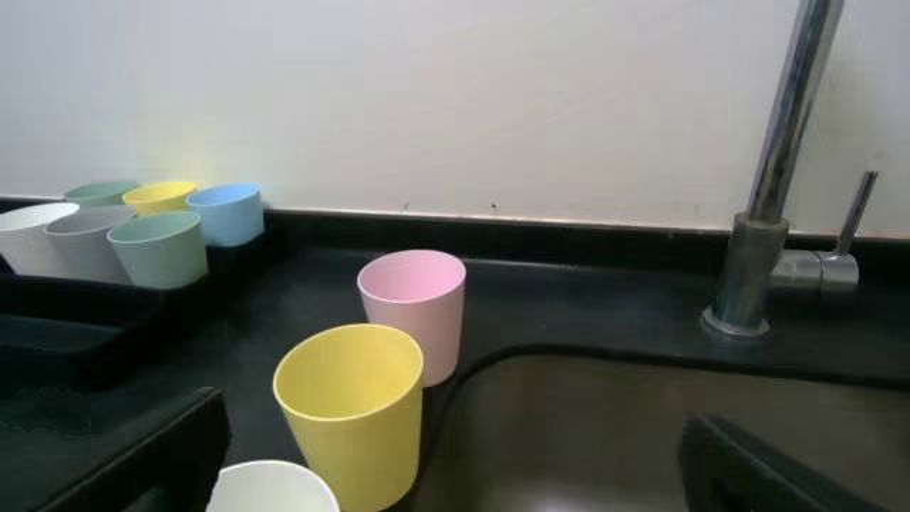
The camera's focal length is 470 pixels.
Someone facing the camera is told to glance toward the chrome tap. With 12 o'clock straight ahead, should they glance nearer 3 o'clock or 9 o'clock? -> 9 o'clock
A bar sliding in from the right side of the image would reach which one last, the chrome tap or the pink loose cup? -> the pink loose cup
